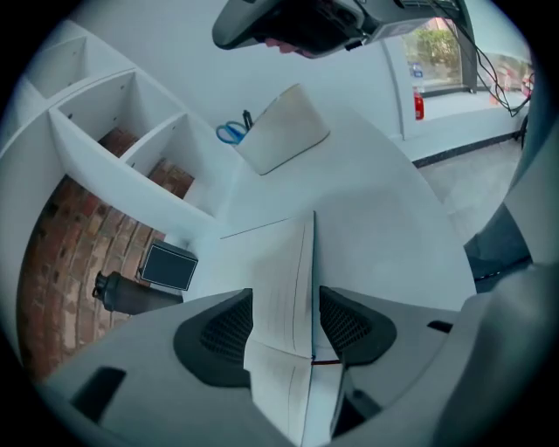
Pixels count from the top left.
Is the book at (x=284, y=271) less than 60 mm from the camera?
no
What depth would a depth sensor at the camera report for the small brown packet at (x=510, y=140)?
not in view
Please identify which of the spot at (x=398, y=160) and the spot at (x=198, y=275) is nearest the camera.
the spot at (x=398, y=160)
